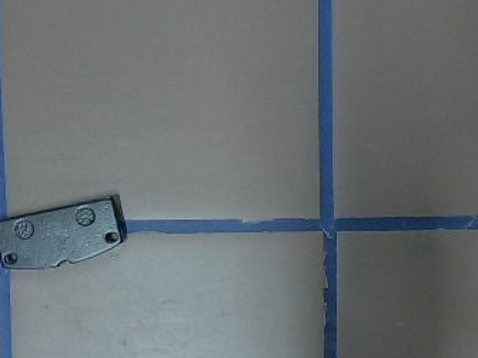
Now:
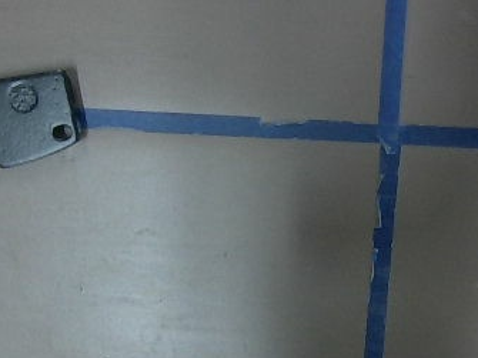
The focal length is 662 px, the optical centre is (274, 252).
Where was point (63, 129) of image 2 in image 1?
[111, 234]
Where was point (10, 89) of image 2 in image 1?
[77, 210]
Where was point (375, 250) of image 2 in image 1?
[325, 303]
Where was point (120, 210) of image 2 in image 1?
[150, 287]
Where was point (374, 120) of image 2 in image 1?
[317, 216]
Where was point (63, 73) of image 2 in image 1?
[111, 198]
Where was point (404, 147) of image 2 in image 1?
[338, 233]
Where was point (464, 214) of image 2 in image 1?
[383, 275]
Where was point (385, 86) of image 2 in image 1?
[323, 194]
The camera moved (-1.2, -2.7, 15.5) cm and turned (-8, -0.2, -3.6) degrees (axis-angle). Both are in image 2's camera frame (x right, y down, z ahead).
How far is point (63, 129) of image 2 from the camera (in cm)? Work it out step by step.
Match in image 1: (111, 234)
Lens distortion: small
Without the rotation = (111, 234) rotated by (8, 0.2, 3.6) degrees = (115, 130)
Parallax in x = 115 - 63 = 52 px
Pixels from centre = 115 - 274 = -159 px
Depth = (focal length · move right - pixels from centre · move ahead) / parallax = (662 · (-1.2) - (-159) · 15.5) / 52 = (-794.4 - (-2464.5)) / 52 = 1670.1 / 52 = 32.1 cm
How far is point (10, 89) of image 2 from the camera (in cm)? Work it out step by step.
Match in image 1: (77, 210)
Lens distortion: small
Without the rotation = (77, 210) rotated by (8, 0.2, 3.6) degrees = (82, 103)
Parallax in x = 82 - 10 = 72 px
Pixels from centre = 82 - 274 = -192 px
Depth = (focal length · move right - pixels from centre · move ahead) / parallax = (662 · (-1.2) - (-192) · 15.5) / 72 = (-794.4 - (-2976)) / 72 = 2181.6 / 72 = 30.3 cm
